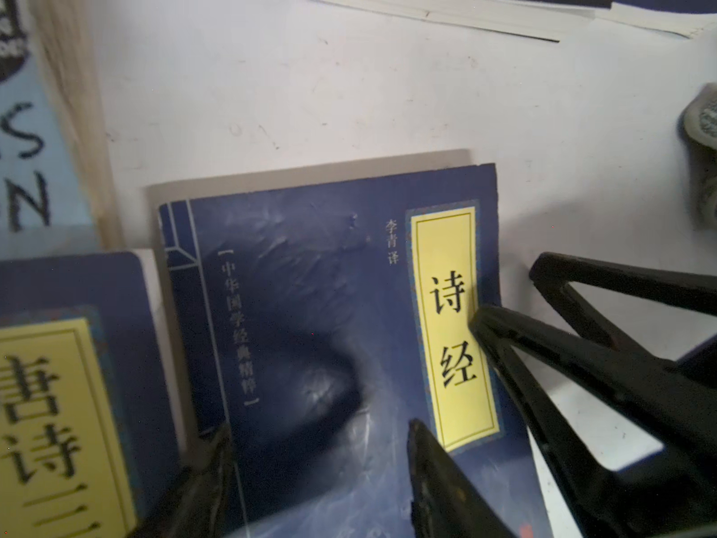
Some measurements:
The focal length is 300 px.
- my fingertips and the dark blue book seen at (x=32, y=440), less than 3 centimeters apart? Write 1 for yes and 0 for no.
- 0
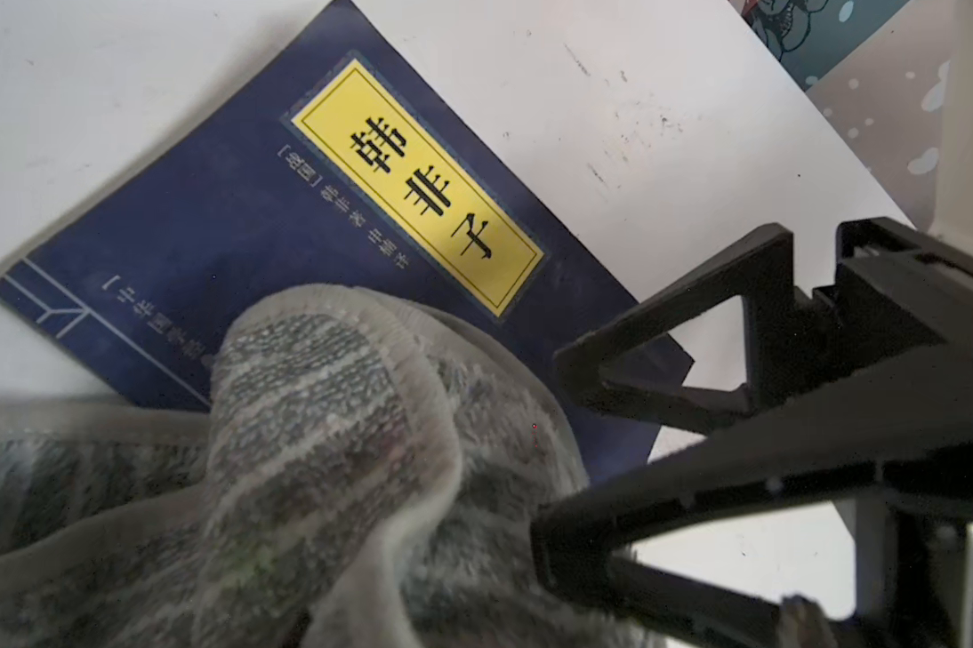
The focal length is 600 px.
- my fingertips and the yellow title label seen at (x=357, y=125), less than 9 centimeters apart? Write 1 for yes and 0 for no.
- 0
